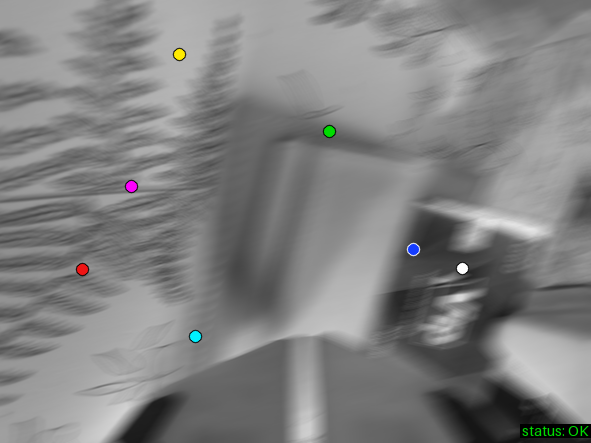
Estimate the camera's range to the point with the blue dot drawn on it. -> Depth: 13.0 centimetres.
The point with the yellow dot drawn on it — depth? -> 6.3 centimetres, roughly.
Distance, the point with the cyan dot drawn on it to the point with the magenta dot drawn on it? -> approx 4.3 centimetres
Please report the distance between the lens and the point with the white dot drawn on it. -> The camera is 13.1 centimetres from the point with the white dot drawn on it.
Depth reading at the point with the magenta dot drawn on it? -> It's 6.7 centimetres away.
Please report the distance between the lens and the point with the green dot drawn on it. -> Maybe 9.7 centimetres.
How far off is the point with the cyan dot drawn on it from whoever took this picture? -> 9.1 centimetres, roughly.
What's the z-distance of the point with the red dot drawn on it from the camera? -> That's 6.6 centimetres.
